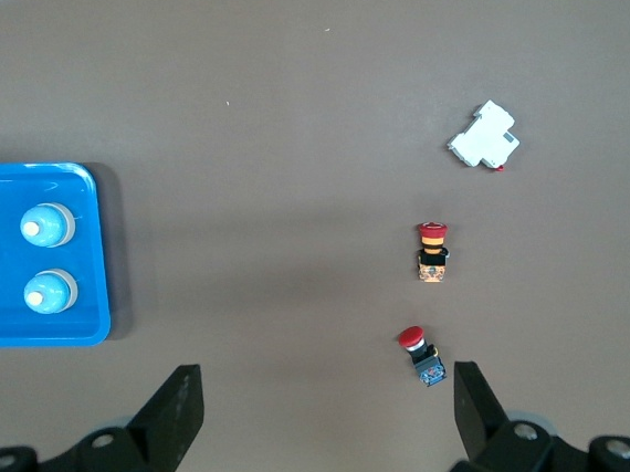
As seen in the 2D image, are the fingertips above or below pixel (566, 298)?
below

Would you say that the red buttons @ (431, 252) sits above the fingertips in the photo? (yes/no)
yes

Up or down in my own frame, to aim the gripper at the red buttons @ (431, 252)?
down

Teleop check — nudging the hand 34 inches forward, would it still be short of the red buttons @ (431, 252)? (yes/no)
no

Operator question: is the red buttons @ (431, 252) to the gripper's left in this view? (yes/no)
no

